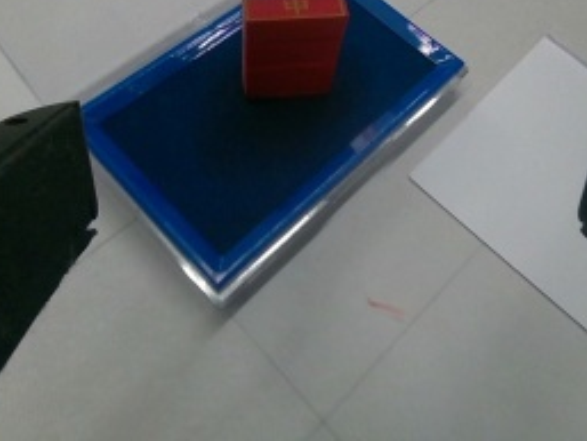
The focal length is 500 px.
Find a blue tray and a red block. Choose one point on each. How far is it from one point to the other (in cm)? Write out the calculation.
Blue tray: pixel (197, 161), depth ~ 17.3 cm
Red block: pixel (295, 42), depth ~ 16.0 cm
Offset across the image ~ 5.1 cm
Depth offset = 17.3 - 16.0 = 1.3 cm
Straight-line distance = sqrt(offset across the image**2 + depth offset**2) = sqrt(5.1**2 + 1.3**2) = 5.3 cm
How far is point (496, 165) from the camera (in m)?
0.200
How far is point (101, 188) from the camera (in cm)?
18.0
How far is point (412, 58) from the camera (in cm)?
20.3
